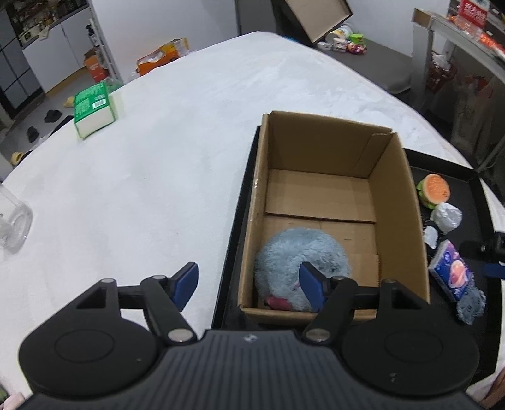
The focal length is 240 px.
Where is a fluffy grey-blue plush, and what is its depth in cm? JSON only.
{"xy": [294, 252], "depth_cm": 17.7}
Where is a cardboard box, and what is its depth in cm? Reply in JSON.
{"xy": [401, 202], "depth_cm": 20.2}
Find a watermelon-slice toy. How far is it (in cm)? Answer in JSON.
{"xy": [434, 189], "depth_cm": 25.9}
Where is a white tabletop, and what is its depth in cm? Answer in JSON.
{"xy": [158, 158], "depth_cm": 35.8}
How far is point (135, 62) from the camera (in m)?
1.117
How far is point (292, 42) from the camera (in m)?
0.538
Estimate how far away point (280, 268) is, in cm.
17.6
